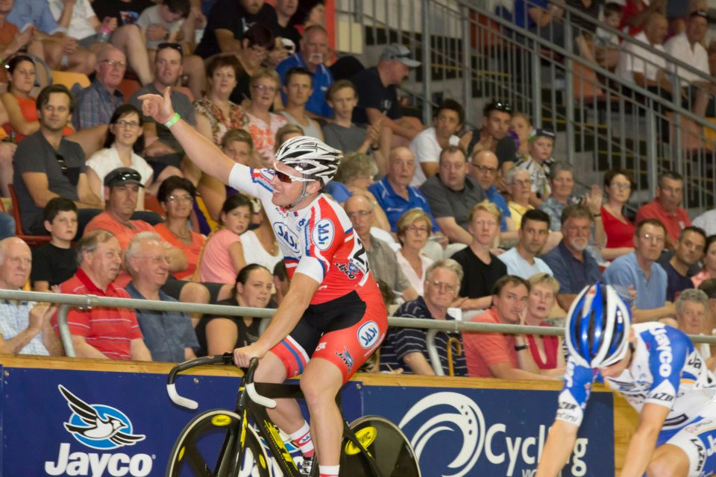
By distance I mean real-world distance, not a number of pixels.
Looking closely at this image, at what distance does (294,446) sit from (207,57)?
11260 mm

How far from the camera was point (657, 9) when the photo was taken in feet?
112

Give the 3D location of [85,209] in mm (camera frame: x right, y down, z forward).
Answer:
(-2052, -216, 17516)

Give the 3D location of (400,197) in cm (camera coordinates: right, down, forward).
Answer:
(39, -38, 2180)

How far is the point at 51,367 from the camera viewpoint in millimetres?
12250

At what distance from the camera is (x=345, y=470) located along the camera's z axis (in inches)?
502

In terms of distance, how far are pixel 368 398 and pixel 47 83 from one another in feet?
20.5

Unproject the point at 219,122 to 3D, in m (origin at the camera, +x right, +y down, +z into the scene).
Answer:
(-1.24, -1.04, 20.80)

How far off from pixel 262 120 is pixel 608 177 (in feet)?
17.6

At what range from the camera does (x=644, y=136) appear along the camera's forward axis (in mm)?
31141

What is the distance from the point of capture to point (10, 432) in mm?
11914

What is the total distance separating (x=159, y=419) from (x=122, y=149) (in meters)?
6.09

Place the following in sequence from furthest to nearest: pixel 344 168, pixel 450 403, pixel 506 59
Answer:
pixel 506 59 → pixel 344 168 → pixel 450 403

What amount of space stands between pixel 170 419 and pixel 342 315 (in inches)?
54.6

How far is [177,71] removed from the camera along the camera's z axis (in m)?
20.6

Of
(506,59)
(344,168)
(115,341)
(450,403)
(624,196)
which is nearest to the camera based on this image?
(115,341)

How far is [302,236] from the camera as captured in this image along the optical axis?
11.9 metres

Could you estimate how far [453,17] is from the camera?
30.2 meters

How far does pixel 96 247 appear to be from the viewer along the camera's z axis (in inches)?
566

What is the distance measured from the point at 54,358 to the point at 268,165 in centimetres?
840

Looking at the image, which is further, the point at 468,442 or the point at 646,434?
the point at 468,442

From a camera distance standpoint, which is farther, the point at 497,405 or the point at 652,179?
the point at 652,179
